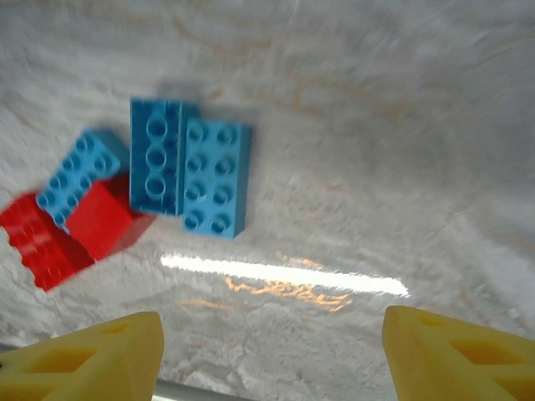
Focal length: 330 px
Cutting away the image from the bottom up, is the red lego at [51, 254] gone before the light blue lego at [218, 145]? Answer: yes
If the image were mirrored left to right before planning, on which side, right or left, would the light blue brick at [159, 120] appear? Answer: right
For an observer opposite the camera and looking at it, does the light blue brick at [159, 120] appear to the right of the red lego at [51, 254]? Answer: no
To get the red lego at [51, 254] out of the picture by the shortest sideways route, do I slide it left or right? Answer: left
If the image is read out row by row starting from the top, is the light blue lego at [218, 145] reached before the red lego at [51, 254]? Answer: yes
